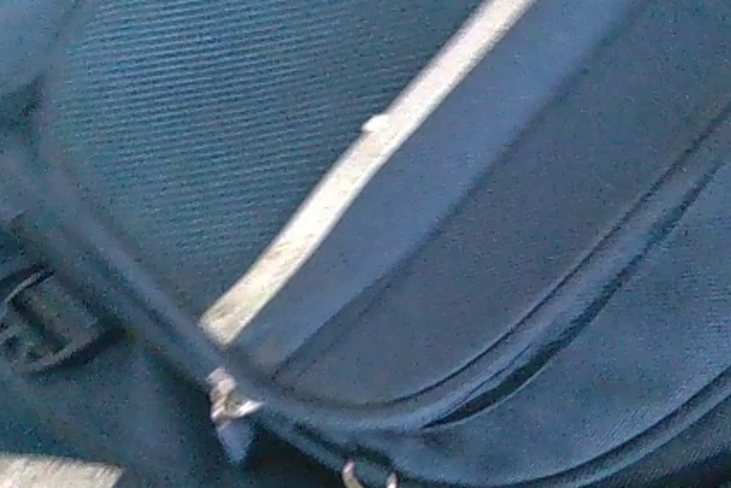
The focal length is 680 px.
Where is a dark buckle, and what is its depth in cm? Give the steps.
Pixel: (43, 326)
Opposite edges: (9, 362), (74, 297)
Size in the image = √((74 − 9)² + (362 − 297)²) = 92 px
Physical size ≈ 2.8 cm
Depth = focal length × physical size / size in the image = 680 × 2.8 / 92 = 20.7 cm
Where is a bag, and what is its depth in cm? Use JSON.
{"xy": [476, 231], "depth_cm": 14.2}
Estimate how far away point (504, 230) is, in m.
0.141
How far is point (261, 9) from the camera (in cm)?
17.2
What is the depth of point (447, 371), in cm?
13.8
